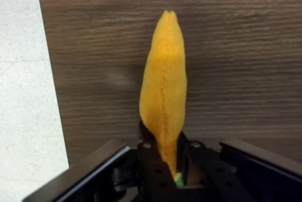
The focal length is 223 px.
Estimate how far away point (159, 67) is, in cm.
13.8
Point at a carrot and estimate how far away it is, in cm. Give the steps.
Location: (164, 82)
Endpoints: (140, 93), (186, 97)
Span in pixels = √((186 − 140)² + (97 − 93)²) = 46 px
True span ≈ 3.0 cm
Distance = focal length × true span / span in pixels = 223 × 3.0 / 46 = 14.5 cm
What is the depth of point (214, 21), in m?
0.148
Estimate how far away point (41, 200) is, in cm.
8.2
